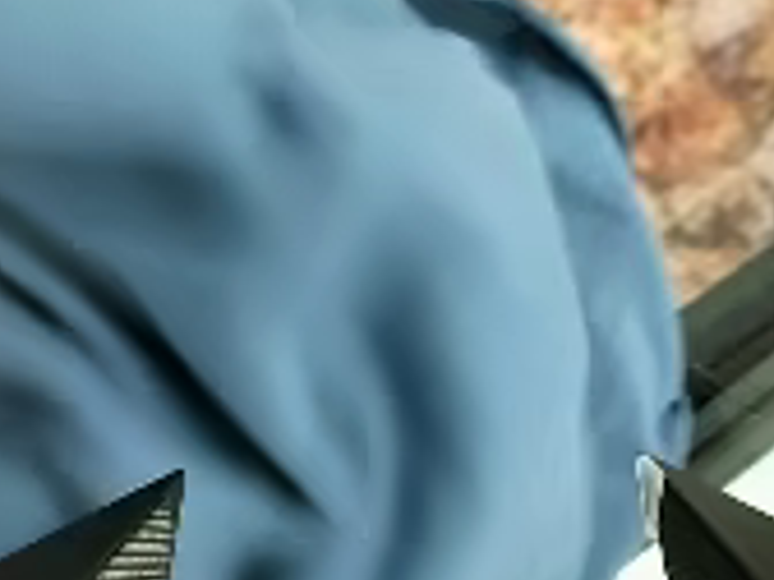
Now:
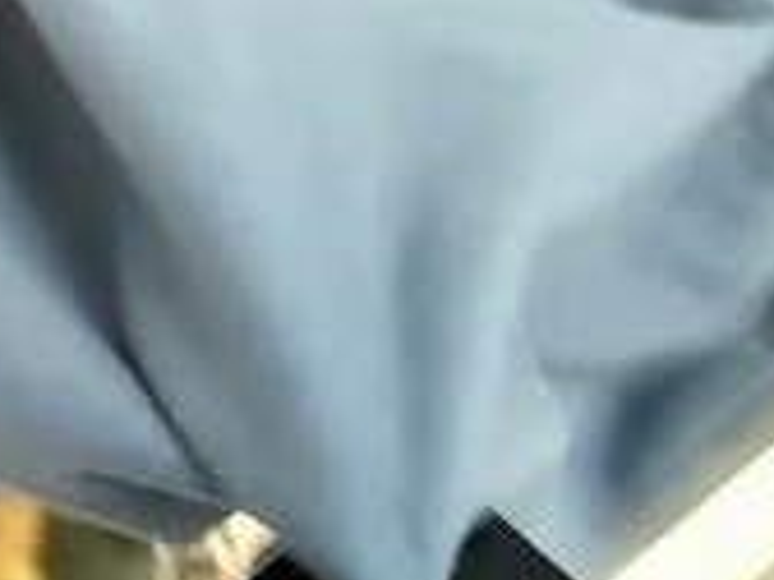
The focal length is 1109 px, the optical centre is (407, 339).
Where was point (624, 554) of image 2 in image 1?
[607, 568]
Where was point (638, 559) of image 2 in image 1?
[621, 572]
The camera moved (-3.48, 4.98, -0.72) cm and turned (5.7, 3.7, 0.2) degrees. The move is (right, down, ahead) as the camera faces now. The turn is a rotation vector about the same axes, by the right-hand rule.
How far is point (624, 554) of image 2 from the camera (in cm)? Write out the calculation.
Same point in image 1: (607, 568)
Lens distortion: small
Corrected for the turn = (607, 568) rotated by (-5.7, -3.7, -0.2) degrees = (539, 682)
Parallax in y = 682 − 554 = 128 px
Pixels from centre = 682 − 339 = 343 px
Depth = (focal length × move down − pixels from centre × move ahead) / parallax = (1109 × 4.98 − 343 × (-0.72)) / 128 = (5522.82 − (-246.96)) / 128 = 5769.78 / 128 = 45.1 cm
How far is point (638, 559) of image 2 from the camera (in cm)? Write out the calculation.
Same point in image 1: (621, 572)
Lens distortion: small
Corrected for the turn = (621, 572) rotated by (-5.7, -3.7, -0.2) degrees = (553, 686)
Parallax in y = 686 − 559 = 127 px
Pixels from centre = 686 − 339 = 347 px
Depth = (focal length × move down − pixels from centre × move ahead) / parallax = (1109 × 4.98 − 347 × (-0.72)) / 127 = (5522.82 − (-249.84)) / 127 = 5772.66 / 127 = 45.5 cm
